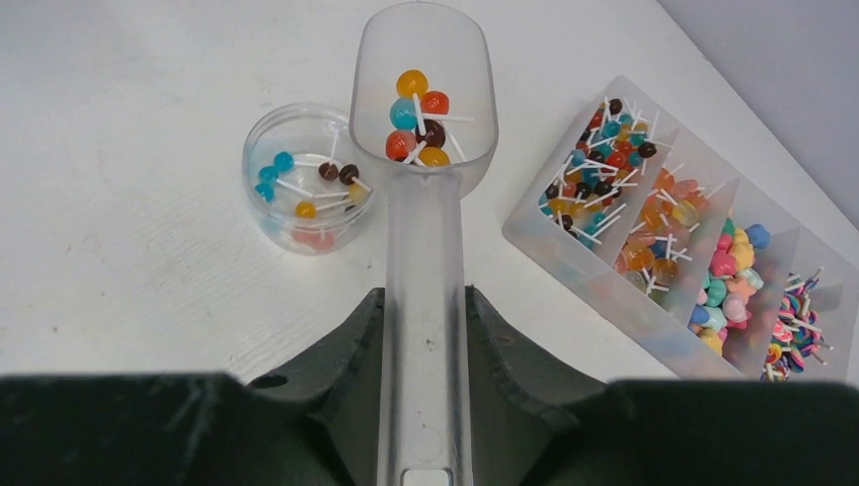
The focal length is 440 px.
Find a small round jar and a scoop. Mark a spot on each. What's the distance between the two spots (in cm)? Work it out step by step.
Small round jar: at (302, 129), depth ≈ 33.8 cm
Scoop: at (421, 35), depth ≈ 19.1 cm
Offset in the image plane ≈ 9.6 cm
Depth offset = 33.8 - 19.1 = 14.7 cm
Straight-line distance = √(offset in the image plane² + depth offset²) = √(9.6² + 14.7²) = 17.6 cm
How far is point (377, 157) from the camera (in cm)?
15.4
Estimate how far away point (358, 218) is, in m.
0.317
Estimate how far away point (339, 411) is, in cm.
6.3
